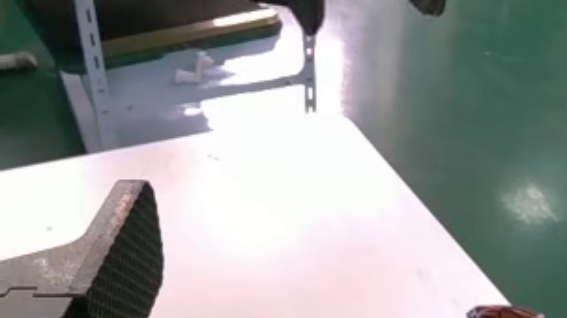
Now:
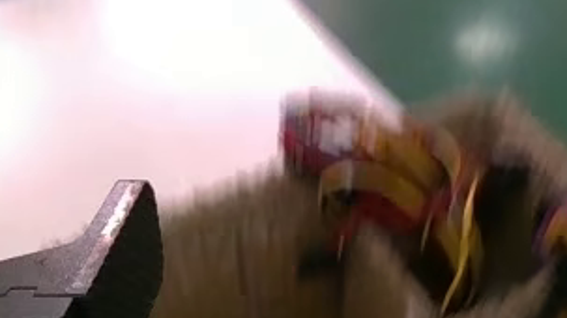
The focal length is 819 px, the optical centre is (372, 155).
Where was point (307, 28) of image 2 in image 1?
[415, 204]
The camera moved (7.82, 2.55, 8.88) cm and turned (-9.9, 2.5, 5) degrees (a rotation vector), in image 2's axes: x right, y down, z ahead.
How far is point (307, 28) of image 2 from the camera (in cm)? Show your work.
Same point in image 1: (415, 204)
Lens distortion: small
Without the rotation = (415, 204) rotated by (9.9, -2.5, -5) degrees = (377, 60)
Disparity in x = 377 - 307 = 70 px
Pixels from centre = 377 - 372 = 5 px
Depth = (focal length × move right - pixels from centre × move ahead) / disparity = (819 × 7.82 - 5 × 8.88) / 70 = (6404.58 - 44.4) / 70 = 6360.18 / 70 = 90.9 cm
